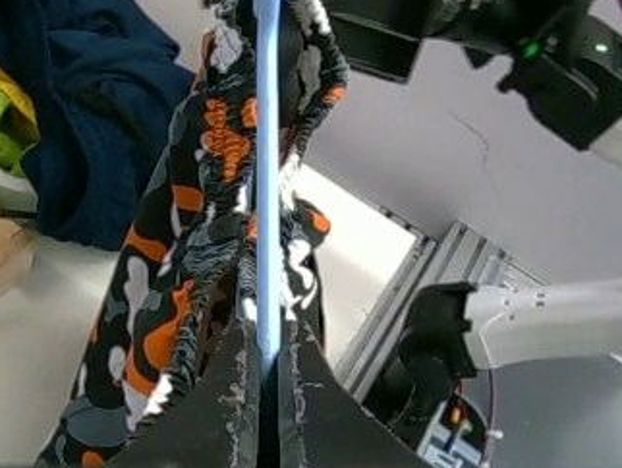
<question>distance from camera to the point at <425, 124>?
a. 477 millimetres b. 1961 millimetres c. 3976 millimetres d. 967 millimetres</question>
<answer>d</answer>
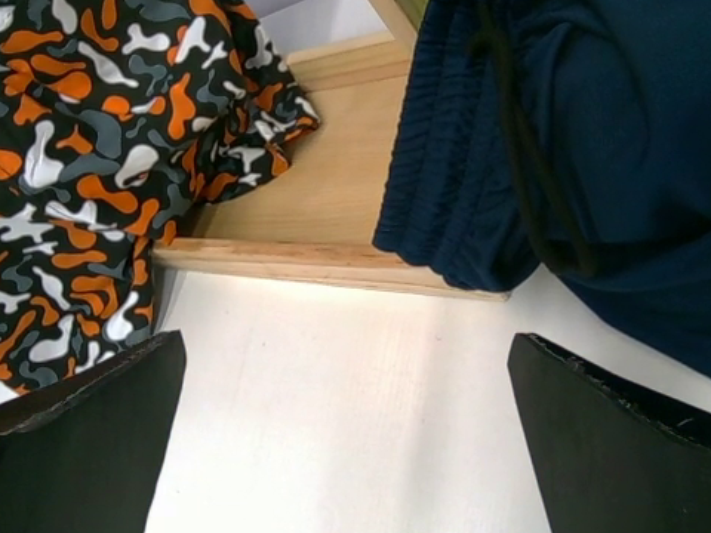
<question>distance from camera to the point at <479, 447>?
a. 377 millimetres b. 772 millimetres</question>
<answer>a</answer>
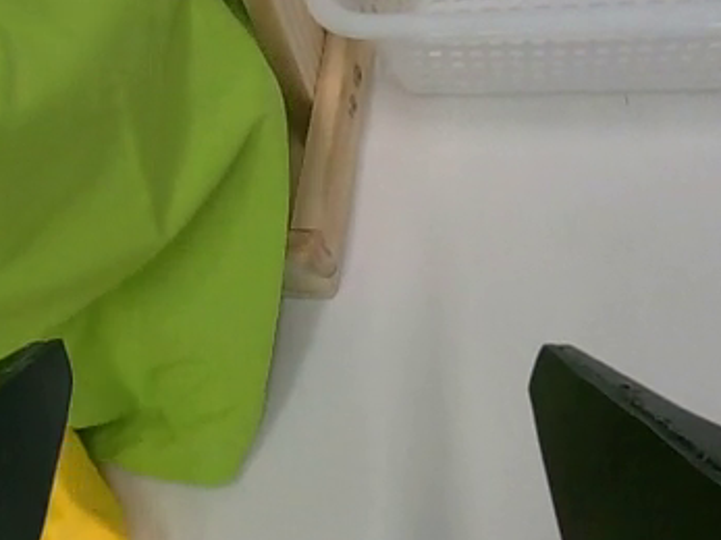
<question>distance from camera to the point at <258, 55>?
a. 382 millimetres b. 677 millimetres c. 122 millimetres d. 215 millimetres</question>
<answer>a</answer>
